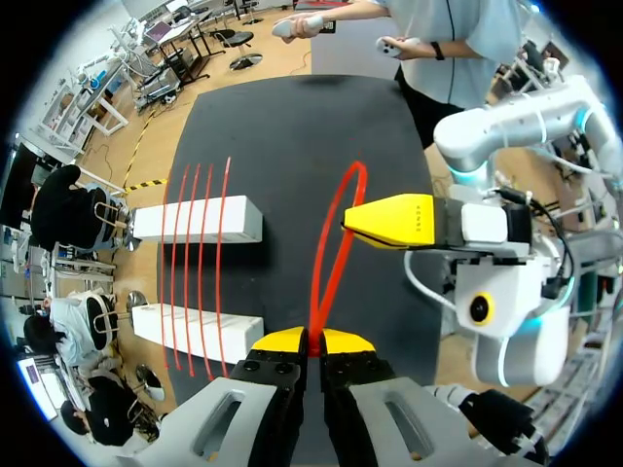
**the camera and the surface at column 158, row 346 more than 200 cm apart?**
no

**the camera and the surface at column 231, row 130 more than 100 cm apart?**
no

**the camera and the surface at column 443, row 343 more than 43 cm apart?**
yes

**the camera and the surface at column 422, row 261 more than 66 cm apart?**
no

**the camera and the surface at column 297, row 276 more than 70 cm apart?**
no

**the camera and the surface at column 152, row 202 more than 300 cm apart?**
no

